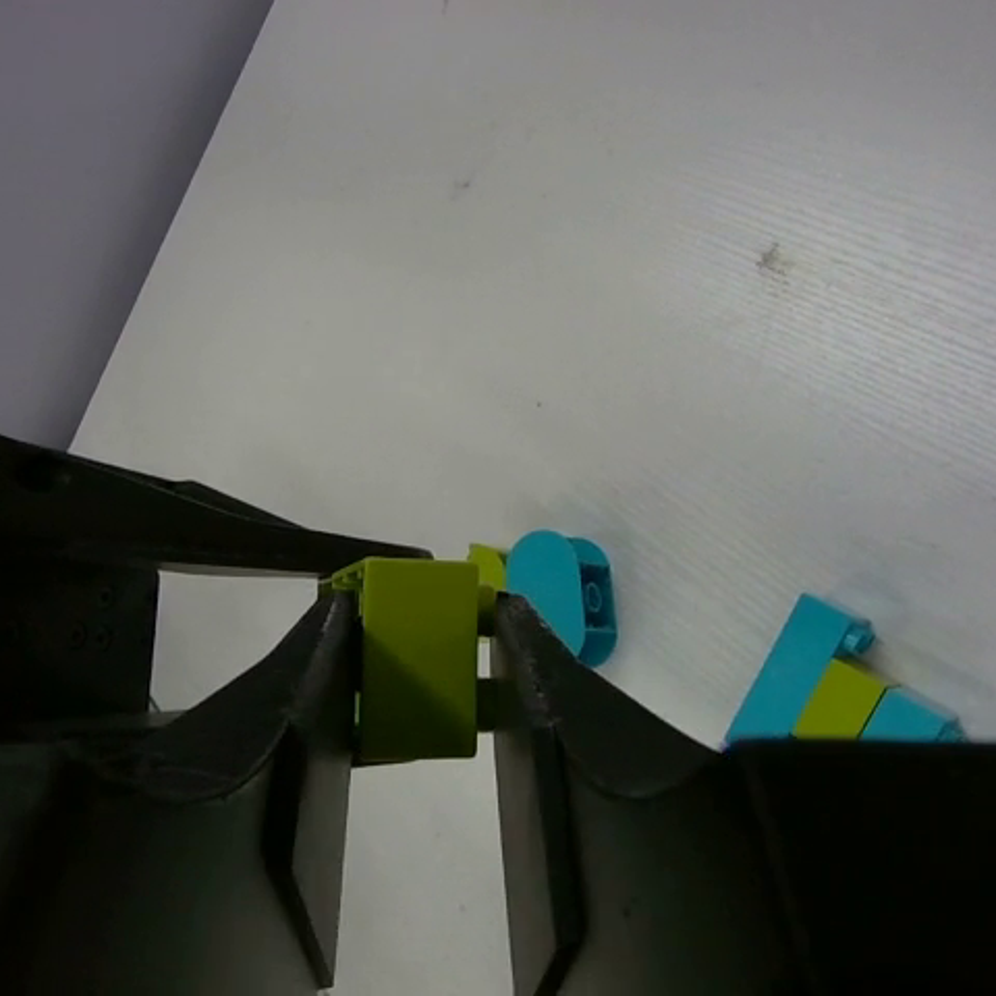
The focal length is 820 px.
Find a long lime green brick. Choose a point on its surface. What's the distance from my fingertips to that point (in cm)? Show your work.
Where the fingertips would meet: at (424, 609), depth: about 14.9 cm
Long lime green brick: at (416, 602), depth: about 13.4 cm
Forward = object depth - fingertip depth = 13.4 - 14.9 = -1.5 cm
Right of the fingertips: about -0.1 cm
Down from the fingertips: about -0.3 cm
Total distance = sqrt(forward^2 + right^2 + down^2) = sqrt((-1.5)^2 + (-0.1)^2 + (-0.3)^2) = 1.5 cm
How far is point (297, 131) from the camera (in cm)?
58.6
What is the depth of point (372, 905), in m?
0.435
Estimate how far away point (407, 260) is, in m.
0.493
